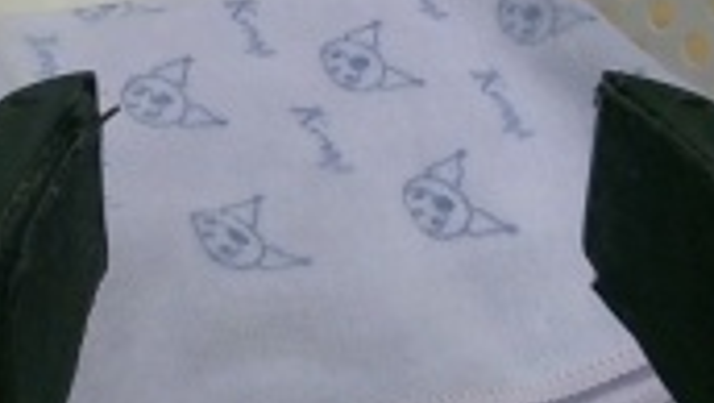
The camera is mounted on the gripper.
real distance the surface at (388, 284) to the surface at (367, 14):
9.6 centimetres
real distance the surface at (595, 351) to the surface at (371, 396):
5.6 centimetres
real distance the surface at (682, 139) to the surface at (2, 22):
20.8 centimetres
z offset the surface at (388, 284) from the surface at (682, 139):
12.6 centimetres
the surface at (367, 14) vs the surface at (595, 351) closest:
the surface at (595, 351)
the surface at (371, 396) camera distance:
19.9 centimetres
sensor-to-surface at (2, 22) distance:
24.4 centimetres
